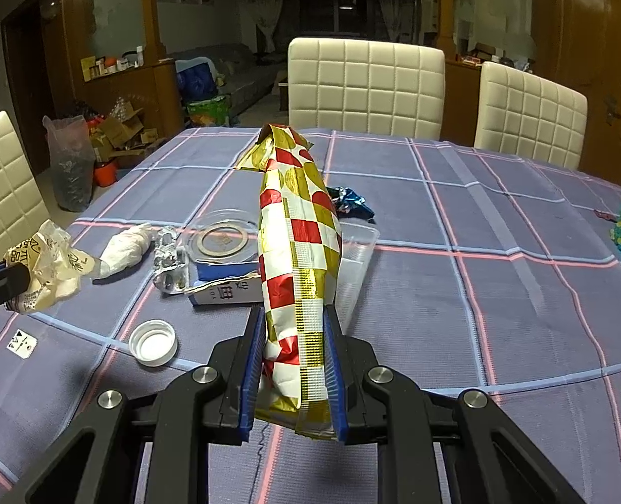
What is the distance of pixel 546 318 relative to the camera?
24.1cm

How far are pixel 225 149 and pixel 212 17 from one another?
15.825 feet

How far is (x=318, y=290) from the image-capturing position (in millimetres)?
118

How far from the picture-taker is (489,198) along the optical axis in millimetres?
412

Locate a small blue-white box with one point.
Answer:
(223, 290)

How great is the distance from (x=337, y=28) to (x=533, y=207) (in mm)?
5888

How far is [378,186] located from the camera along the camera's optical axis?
42.8 centimetres

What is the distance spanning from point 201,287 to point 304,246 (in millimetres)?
150

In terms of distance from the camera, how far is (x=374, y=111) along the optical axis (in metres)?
0.709

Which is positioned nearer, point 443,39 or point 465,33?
point 443,39

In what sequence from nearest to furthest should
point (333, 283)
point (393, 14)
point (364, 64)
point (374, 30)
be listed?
point (333, 283)
point (364, 64)
point (393, 14)
point (374, 30)

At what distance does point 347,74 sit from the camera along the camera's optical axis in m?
0.666

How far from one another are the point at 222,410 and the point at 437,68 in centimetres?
80.9

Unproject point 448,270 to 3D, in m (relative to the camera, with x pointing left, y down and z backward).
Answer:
(-0.141, 0.019, -0.297)

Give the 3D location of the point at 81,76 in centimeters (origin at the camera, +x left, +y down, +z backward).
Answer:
(191.5, -147.8, -177.5)

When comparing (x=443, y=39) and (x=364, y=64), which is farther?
(x=443, y=39)

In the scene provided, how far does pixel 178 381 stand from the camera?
73 millimetres

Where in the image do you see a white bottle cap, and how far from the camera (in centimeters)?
[154,342], 22.4 centimeters

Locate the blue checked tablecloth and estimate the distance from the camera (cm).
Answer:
(470, 292), 27.4 cm

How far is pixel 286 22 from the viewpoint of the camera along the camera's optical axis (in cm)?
466.3
